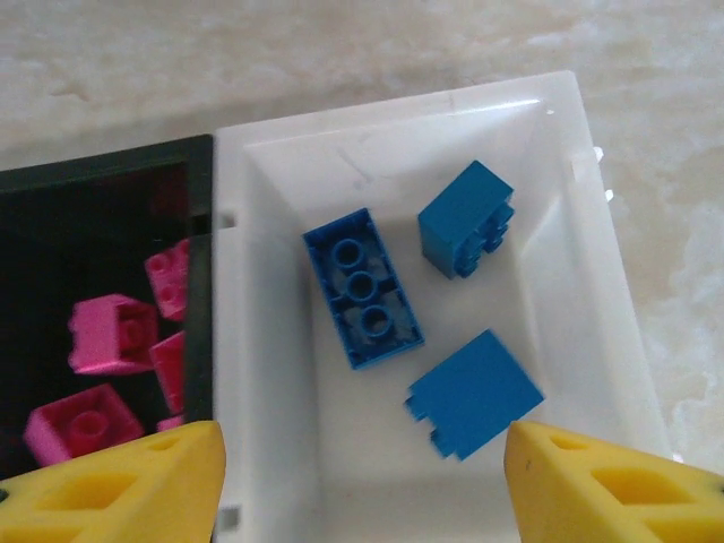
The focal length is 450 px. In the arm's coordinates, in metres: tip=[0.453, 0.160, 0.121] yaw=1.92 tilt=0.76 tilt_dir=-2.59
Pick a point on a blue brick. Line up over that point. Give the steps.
Blue brick: pixel (471, 396)
Spot straight below the gripper: (409, 425)
Gap right in the picture ≈ 0.025 m
Gap up in the picture ≈ 0.011 m
Picture right, in the arm's axes = (cos(yaw), sin(yaw)) = (cos(1.92), sin(1.92)) = (-0.342, 0.940)
Picture up, in the arm's axes = (-sin(yaw), cos(yaw)) = (-0.940, -0.342)
Move = gap right · picture right + gap up · picture up = 0.025 · (-0.342, 0.940) + 0.011 · (-0.940, -0.342) = (-0.019, 0.020) m
Target = tip + move = (0.453, 0.160) + (-0.019, 0.020) = (0.434, 0.180) m
Distance to move = √((-0.019)² + 0.020²) = 0.028 m
Lined up before moving (within 0.02 m)? 0.028 ≥ 0.02, so no
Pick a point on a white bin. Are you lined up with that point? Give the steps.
White bin: pixel (333, 463)
Spot straight below the gripper: (409, 425)
Gap right in the picture ≈ -0.033 m
Gap up in the picture ≈ -0.016 m
Picture right, in the arm's axes = (cos(yaw), sin(yaw)) = (cos(1.92), sin(1.92)) = (-0.342, 0.940)
Picture up, in the arm's axes = (-sin(yaw), cos(yaw)) = (-0.940, -0.342)
Move = gap right · picture right + gap up · picture up = -0.033 · (-0.342, 0.940) + (-0.016) · (-0.940, -0.342) = (0.026, -0.026) m
Target = tip + move = (0.453, 0.160) + (0.026, -0.026) = (0.479, 0.134) m
Distance to move = √(0.026² + (-0.026)²) = 0.037 m
Lined up (within 0.02 m)? 0.037 ≥ 0.02, so no
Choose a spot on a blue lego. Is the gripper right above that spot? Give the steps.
Blue lego: pixel (376, 322)
Spot straight below the gripper: (409, 425)
Gap right in the picture ≈ -0.011 m
Gap up in the picture ≈ 0.042 m
Picture right, in the arm's axes = (cos(yaw), sin(yaw)) = (cos(1.92), sin(1.92)) = (-0.342, 0.940)
Picture up, in the arm's axes = (-sin(yaw), cos(yaw)) = (-0.940, -0.342)
Move = gap right · picture right + gap up · picture up = -0.011 · (-0.342, 0.940) + 0.042 · (-0.940, -0.342) = (-0.036, -0.025) m
Target = tip + move = (0.453, 0.160) + (-0.036, -0.025) = (0.417, 0.135) m
Distance to move = √((-0.036)² + (-0.025)²) = 0.044 m
Lined up (within 0.02 m)? 0.044 ≥ 0.02, so no
